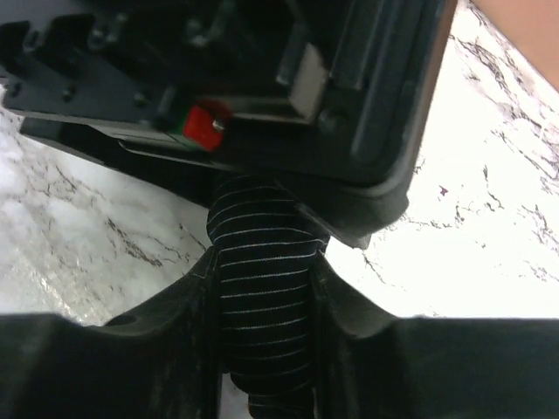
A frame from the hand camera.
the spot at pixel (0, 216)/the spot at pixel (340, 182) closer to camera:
the spot at pixel (340, 182)
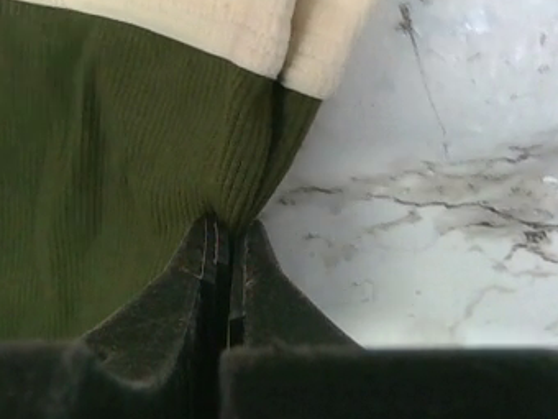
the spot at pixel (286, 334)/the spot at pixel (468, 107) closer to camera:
the spot at pixel (286, 334)
